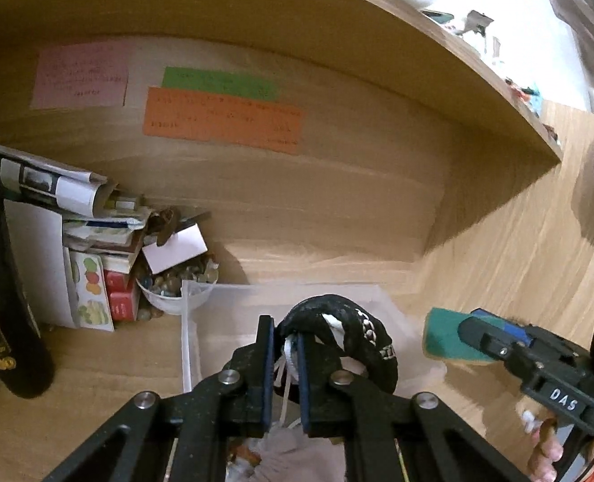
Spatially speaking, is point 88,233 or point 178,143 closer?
point 88,233

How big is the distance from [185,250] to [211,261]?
0.174ft

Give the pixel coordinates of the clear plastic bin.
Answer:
(192,323)

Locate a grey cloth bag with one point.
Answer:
(287, 471)

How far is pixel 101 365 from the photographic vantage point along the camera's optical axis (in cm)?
21.5

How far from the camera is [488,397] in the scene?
288mm

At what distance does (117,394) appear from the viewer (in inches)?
7.65

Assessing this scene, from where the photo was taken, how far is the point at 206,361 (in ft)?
0.88

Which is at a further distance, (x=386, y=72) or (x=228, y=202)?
(x=228, y=202)

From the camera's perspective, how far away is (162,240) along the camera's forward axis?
0.27m

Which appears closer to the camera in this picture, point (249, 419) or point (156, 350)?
point (249, 419)

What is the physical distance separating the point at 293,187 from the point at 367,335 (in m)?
0.30

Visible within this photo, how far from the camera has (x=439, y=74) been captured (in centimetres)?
19.7

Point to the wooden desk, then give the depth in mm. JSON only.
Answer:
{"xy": [107, 368], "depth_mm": 215}

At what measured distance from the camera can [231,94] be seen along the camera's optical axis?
29.8 centimetres

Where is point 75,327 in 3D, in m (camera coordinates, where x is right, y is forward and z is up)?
(-0.260, 0.235, -0.099)

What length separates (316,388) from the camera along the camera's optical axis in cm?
7.4

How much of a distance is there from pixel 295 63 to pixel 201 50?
0.12 metres

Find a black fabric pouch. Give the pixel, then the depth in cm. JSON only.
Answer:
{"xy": [350, 337], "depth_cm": 10.8}

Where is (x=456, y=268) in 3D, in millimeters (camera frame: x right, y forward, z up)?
(296, 450, -47)

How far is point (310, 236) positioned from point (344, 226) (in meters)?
0.06
